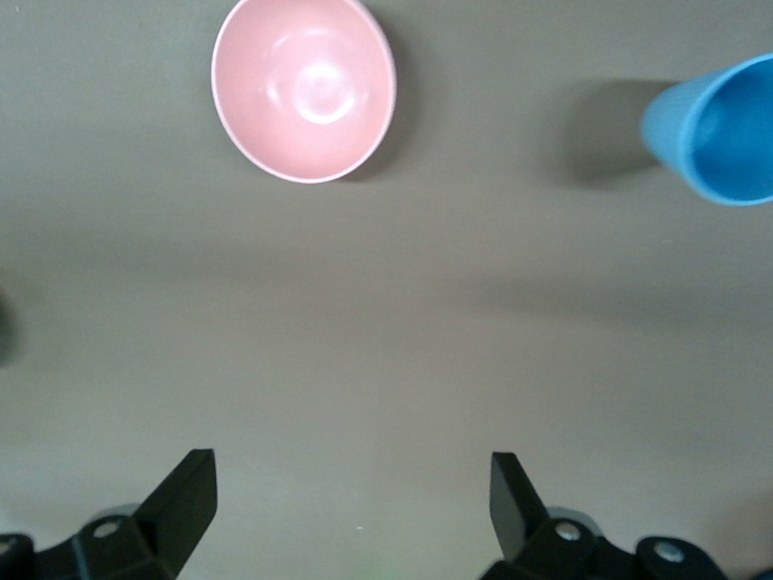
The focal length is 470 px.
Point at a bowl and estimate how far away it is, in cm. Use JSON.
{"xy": [304, 81], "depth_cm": 37.3}
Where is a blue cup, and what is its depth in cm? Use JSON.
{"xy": [707, 127], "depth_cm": 35.8}
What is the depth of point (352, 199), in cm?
42.0
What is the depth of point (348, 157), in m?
0.36
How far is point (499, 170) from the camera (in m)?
0.39
